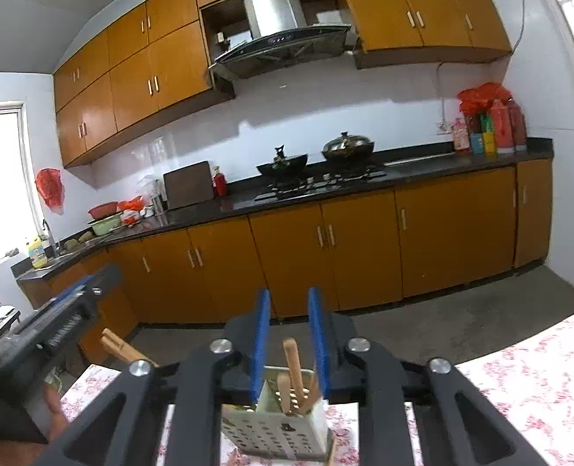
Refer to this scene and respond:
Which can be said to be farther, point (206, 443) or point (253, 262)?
point (253, 262)

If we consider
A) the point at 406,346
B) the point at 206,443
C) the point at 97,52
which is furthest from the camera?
the point at 97,52

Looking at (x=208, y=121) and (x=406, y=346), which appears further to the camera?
(x=208, y=121)

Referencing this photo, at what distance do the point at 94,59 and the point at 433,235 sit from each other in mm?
2695

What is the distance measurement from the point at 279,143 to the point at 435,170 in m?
1.047

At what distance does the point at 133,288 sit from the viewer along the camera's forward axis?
1.671m

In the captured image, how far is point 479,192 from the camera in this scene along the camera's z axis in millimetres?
1146

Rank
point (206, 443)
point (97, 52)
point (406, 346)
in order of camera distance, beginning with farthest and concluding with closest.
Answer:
point (97, 52)
point (406, 346)
point (206, 443)

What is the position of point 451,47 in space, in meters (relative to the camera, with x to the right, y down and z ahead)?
(0.997, -1.124, 1.098)

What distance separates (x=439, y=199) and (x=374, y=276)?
1.778 ft

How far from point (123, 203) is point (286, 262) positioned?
1.542 m

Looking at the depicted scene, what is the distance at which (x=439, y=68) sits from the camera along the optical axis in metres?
1.423

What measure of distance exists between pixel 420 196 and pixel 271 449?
126.2 centimetres

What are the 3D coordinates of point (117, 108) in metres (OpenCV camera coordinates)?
(-1.214, -0.881, 1.478)

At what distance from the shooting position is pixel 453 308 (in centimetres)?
125.1

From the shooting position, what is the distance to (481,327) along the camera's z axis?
1.033m

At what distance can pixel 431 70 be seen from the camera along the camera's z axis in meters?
1.442

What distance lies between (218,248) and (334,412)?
122.7cm

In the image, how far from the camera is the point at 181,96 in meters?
1.406

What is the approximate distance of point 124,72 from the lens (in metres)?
1.383

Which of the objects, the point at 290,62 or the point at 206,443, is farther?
the point at 290,62

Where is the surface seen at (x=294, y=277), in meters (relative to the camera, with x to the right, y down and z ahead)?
(0.039, 0.242, 1.449)

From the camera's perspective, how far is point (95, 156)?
1879 millimetres
